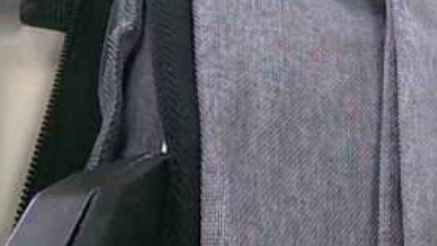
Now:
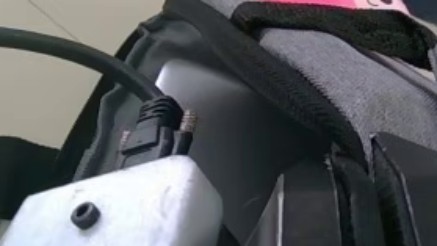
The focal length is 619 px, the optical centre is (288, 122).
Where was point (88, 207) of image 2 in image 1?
moved
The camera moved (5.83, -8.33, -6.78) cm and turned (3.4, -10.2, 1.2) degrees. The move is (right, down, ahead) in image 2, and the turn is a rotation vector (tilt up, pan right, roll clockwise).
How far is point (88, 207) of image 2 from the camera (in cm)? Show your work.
In image 1: it moved, so can't triangulate
Depth ≈ 11.7 cm
